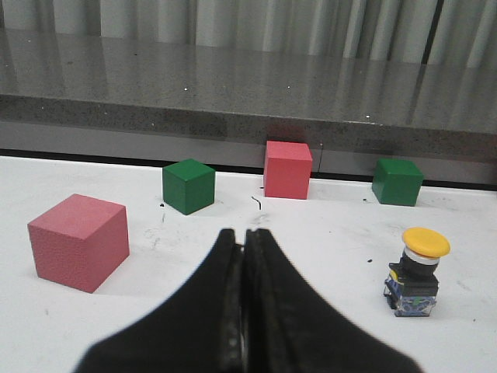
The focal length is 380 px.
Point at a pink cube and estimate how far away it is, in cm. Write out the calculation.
Position in the image: (80, 244)
Endpoints: (28, 229), (128, 254)
Span in pixels = sqrt((128 - 28)^2 + (254 - 229)^2) = 103 px
Actual span: about 9.4 cm
Distance from the camera = focal length * actual span / span in pixels = 380 * 9.4 / 103 = 34.7 cm
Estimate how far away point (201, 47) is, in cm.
109.4
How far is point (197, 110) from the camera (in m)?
0.549
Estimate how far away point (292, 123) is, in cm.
55.1
